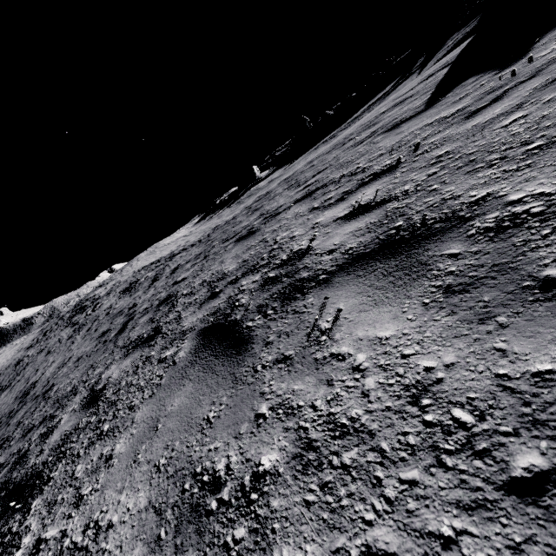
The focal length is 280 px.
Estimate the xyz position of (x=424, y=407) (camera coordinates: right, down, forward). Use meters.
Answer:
(0.50, 0.44, 0.95)

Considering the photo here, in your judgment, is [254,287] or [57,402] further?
[57,402]

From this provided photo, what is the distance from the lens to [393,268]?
1724 millimetres

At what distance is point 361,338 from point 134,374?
3.08 metres

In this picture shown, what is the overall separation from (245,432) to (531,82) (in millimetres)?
4348

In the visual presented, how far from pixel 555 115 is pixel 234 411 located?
119 inches

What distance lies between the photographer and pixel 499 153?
2.10 meters

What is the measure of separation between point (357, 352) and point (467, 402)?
515 mm

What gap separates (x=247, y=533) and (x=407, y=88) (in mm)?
17234

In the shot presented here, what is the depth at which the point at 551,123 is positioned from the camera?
1.97 metres

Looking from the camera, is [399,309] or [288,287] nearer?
[399,309]

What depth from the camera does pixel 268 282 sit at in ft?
9.53

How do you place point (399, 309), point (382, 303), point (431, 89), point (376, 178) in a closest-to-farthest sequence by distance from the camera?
point (399, 309) < point (382, 303) < point (376, 178) < point (431, 89)

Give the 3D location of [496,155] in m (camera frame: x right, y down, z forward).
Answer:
(1.64, -0.92, 2.09)

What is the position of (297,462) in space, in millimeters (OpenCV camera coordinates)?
(76, 715, 1076)

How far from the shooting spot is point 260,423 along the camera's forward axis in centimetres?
137

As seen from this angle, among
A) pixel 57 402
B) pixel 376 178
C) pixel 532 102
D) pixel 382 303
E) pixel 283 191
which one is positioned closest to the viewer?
pixel 382 303

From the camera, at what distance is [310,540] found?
0.84 meters

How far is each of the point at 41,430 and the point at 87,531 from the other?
3.76 metres

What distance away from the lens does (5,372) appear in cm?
1825

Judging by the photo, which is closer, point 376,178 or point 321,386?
point 321,386

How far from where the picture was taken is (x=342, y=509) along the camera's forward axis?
0.86 metres

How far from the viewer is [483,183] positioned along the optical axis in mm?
1878
